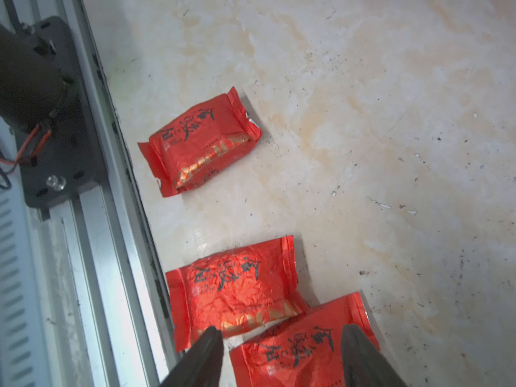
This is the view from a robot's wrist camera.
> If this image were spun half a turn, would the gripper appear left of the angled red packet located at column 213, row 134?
yes
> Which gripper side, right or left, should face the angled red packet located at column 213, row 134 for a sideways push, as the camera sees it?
left
